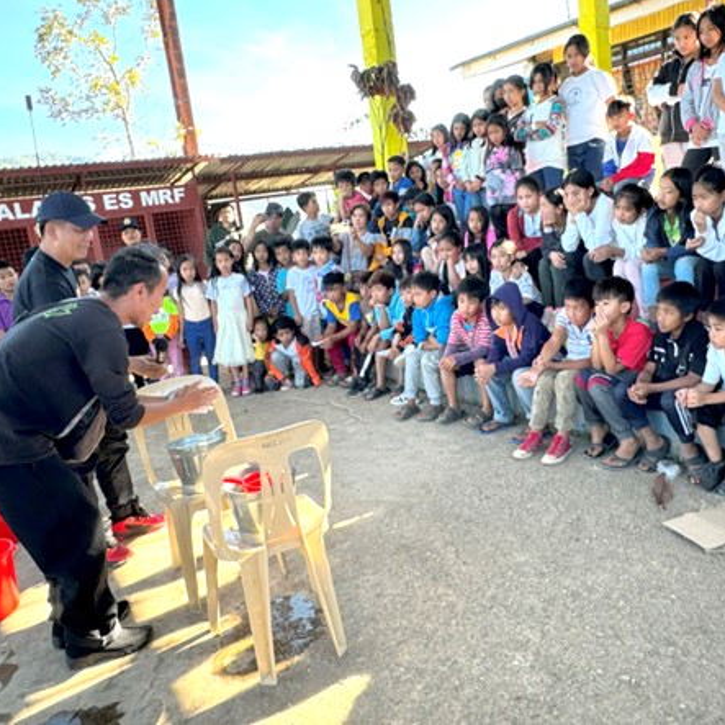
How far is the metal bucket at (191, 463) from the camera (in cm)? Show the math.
Opposite edges: (168, 454), (226, 433)
Physical size: about 29.6 cm
Size in the image = sqrt((226 - 168)^2 + (454 - 433)^2) = 62 px
Focal length: about 630 px
Depth = focal length * physical size / size in the image = 630 * 29.6 / 62 = 300.8 cm
